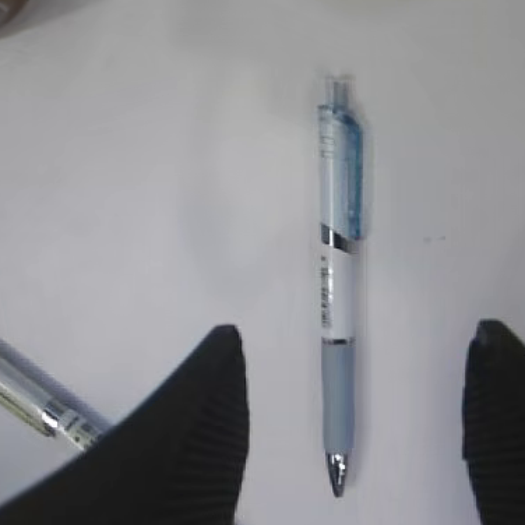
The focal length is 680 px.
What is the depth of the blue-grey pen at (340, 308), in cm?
24.6
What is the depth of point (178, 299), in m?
0.26
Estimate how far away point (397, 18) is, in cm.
25.2
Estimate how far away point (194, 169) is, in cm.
26.3
